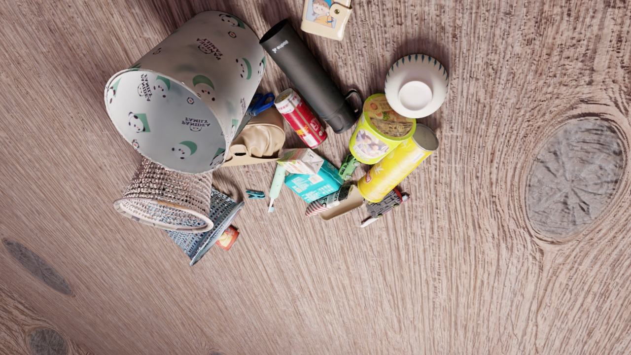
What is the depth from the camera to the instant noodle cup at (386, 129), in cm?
91.8
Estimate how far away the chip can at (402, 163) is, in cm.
98.3
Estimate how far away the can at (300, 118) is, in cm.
97.7
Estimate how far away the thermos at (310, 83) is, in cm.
88.8
